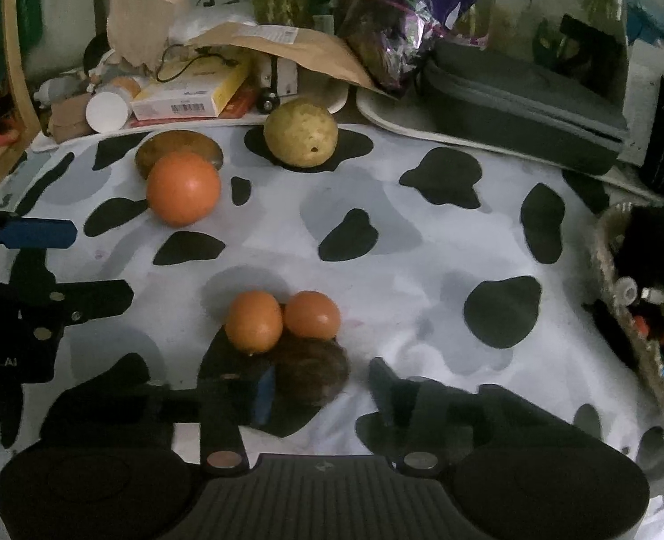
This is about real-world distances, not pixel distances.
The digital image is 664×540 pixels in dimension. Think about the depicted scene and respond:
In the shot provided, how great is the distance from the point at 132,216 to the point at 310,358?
0.596ft

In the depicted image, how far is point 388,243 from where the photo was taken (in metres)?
0.20

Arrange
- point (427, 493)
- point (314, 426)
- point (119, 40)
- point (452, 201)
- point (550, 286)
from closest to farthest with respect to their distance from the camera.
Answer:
1. point (427, 493)
2. point (314, 426)
3. point (550, 286)
4. point (452, 201)
5. point (119, 40)

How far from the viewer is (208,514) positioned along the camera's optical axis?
42mm

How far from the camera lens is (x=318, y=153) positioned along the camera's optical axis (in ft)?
0.76

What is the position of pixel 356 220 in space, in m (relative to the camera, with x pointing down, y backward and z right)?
(-0.032, -0.217, 0.016)

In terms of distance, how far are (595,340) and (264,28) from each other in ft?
1.31

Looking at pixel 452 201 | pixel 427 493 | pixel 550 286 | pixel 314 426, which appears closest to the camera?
pixel 427 493

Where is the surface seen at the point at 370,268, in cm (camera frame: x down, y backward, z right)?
(-0.1, -19.6, 2.3)

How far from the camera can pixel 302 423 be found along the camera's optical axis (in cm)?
14.8

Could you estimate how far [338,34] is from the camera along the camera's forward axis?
0.33m

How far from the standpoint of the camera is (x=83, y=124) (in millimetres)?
282

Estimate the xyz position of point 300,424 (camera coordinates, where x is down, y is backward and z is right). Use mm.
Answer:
(74, -148, -15)

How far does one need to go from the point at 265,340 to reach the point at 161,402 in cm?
8.6

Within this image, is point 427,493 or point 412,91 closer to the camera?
point 427,493

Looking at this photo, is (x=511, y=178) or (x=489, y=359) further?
(x=511, y=178)

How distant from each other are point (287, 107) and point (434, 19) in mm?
185

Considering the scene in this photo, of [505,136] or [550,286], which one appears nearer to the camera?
[550,286]

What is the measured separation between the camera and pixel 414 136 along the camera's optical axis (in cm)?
26.9

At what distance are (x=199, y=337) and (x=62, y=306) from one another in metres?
0.08

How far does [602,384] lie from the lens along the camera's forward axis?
0.15 metres

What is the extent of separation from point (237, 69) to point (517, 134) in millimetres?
289

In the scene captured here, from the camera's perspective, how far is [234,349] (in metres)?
0.17
